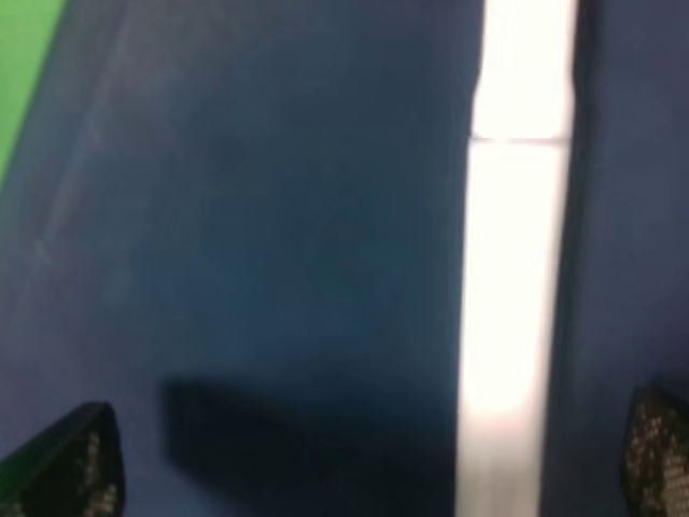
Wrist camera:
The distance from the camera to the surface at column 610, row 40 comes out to 12 centimetres.
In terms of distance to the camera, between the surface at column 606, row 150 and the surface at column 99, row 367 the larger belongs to the surface at column 99, row 367.
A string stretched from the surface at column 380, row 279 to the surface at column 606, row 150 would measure 5 centimetres.
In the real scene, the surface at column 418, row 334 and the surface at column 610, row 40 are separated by 7 centimetres, point to point.
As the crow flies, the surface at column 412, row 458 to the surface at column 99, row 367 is 7 centimetres.
